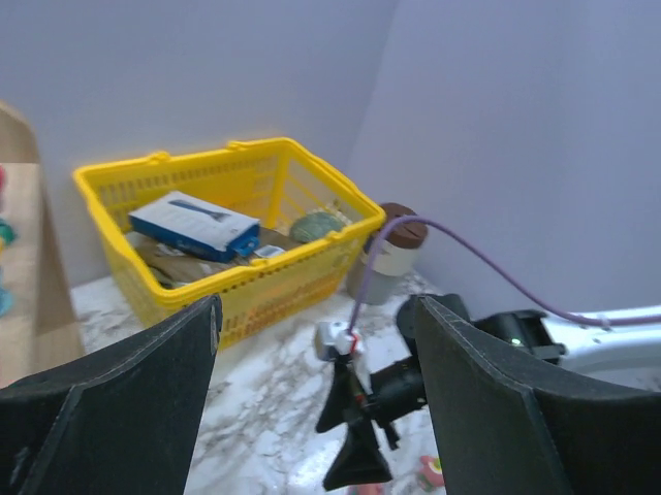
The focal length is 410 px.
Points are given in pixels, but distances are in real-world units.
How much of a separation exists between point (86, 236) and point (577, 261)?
3.082ft

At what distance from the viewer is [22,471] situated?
6.0 cm

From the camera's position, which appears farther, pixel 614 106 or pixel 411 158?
pixel 411 158

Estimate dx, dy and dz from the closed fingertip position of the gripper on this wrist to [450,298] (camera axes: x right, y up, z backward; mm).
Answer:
(126, -28, -261)

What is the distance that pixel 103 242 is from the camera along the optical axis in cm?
72.0

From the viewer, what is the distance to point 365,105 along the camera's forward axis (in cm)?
104.7

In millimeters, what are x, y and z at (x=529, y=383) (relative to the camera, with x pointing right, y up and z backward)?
(34, -23, -69)

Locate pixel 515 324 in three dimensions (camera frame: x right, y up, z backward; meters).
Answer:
(0.197, -0.078, -0.434)

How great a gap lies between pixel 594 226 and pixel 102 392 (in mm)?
874

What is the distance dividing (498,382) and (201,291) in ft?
1.64

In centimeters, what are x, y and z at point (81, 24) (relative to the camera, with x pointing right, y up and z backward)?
(-33.9, 30.7, -53.8)

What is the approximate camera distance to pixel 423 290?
101.3cm

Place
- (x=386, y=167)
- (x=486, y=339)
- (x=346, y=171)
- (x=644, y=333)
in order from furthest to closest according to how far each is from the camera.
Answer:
(x=346, y=171)
(x=386, y=167)
(x=644, y=333)
(x=486, y=339)

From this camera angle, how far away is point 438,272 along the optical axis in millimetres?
1051

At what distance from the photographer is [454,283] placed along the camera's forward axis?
1.02 m

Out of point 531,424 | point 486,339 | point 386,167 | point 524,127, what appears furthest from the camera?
point 386,167

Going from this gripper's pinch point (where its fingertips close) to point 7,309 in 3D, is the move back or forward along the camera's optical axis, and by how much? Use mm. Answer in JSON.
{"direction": "forward", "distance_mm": 85}

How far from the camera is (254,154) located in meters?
0.86

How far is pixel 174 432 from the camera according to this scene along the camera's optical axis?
0.354 feet

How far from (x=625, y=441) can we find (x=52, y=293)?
510mm

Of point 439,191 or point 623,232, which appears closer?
point 623,232

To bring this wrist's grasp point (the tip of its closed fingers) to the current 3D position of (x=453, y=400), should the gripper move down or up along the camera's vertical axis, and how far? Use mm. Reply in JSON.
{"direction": "down", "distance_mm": 19}

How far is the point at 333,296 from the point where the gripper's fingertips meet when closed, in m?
0.77

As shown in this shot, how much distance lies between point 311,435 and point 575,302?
59.4 cm

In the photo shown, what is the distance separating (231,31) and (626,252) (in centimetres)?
80.8

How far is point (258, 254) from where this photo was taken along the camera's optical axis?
2.268 ft

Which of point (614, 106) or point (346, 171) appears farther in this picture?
point (346, 171)
